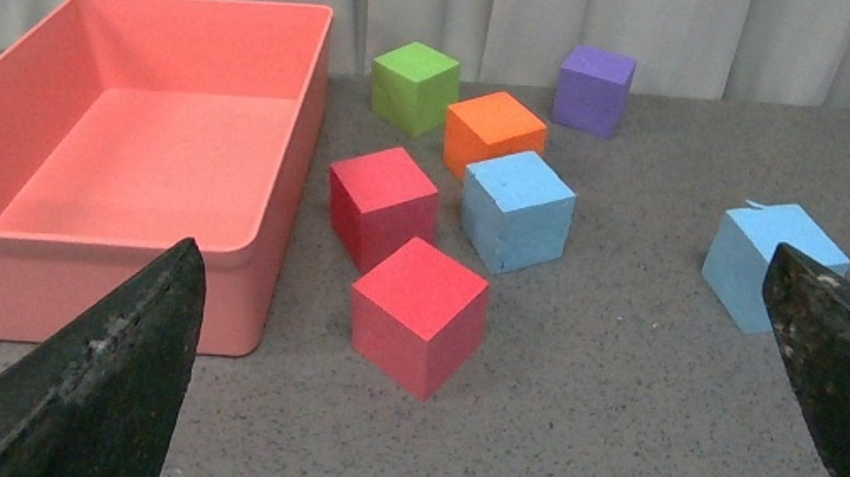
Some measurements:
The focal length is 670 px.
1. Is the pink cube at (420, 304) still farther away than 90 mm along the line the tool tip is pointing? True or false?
true
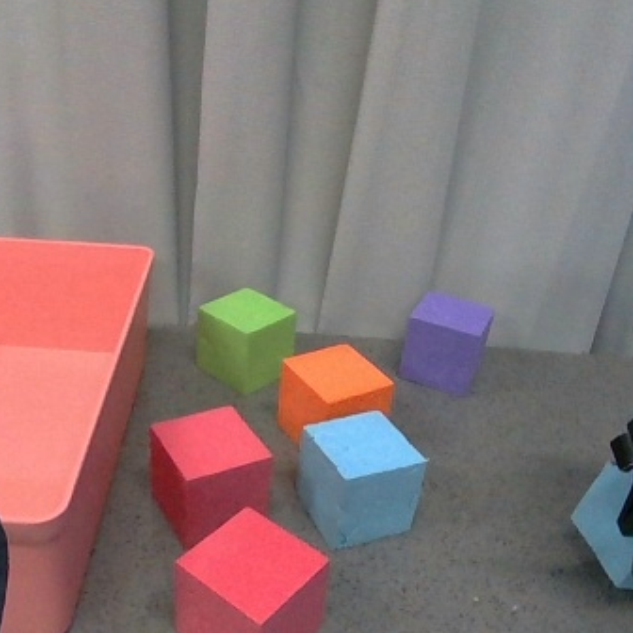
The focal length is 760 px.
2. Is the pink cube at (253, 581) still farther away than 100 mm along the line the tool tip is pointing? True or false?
true
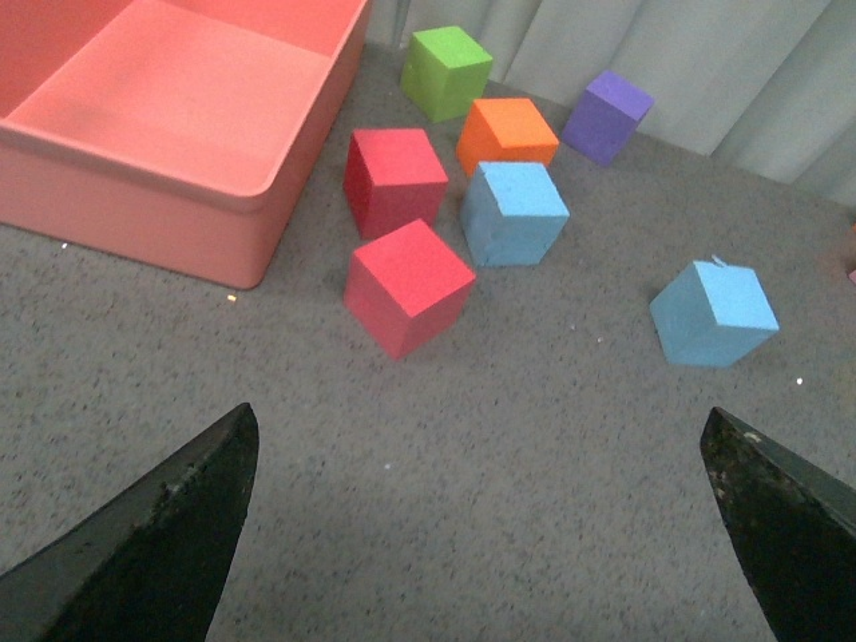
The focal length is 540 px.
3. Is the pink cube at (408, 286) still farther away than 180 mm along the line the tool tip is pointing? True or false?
true
